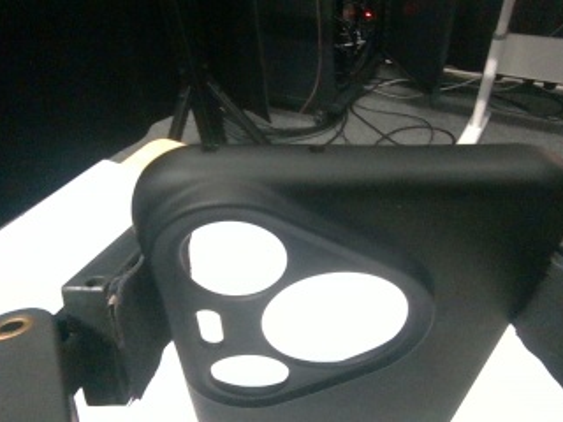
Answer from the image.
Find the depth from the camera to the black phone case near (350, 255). About 68 millimeters from the camera.
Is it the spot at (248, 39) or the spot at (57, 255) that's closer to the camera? The spot at (57, 255) is closest.
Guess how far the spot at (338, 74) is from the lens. Estimated at 1615 millimeters.
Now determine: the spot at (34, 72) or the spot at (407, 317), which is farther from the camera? The spot at (34, 72), by depth.
